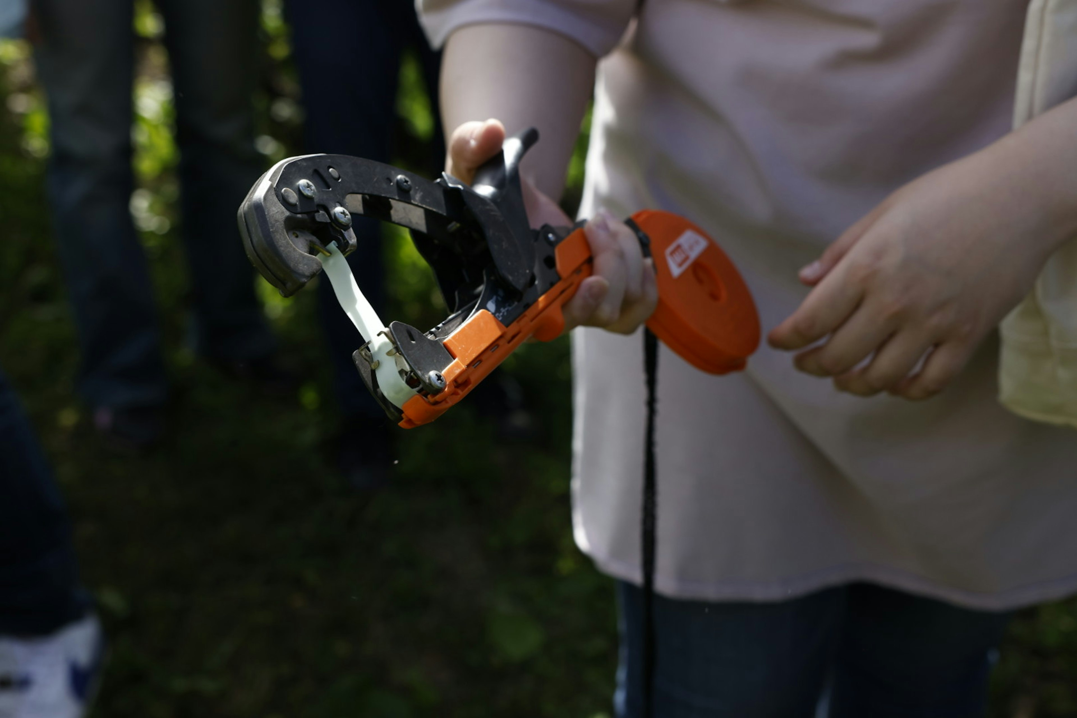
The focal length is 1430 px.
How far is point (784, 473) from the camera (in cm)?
95.3
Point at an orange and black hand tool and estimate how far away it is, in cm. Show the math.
Pixel: (476, 271)
Opposite edges: (239, 228), (756, 319)
Size in the image = sqrt((756 - 239)^2 + (319 - 228)^2) = 525 px
Actual size ≈ 27.0 cm
Depth = focal length * actual size / size in the image = 1430 * 27.0 / 525 = 73.5 cm
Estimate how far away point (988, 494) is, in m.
0.924
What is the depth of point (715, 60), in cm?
85.8
